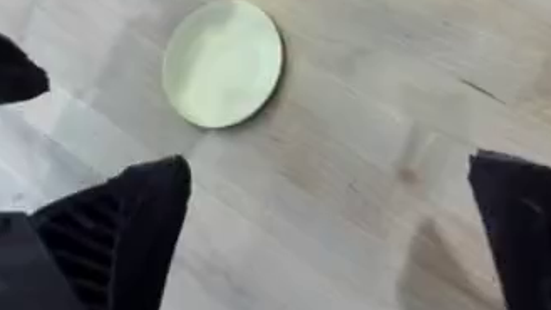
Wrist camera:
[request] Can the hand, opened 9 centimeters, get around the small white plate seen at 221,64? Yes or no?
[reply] No.
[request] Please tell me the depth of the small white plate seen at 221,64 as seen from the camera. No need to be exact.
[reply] 53 centimeters.
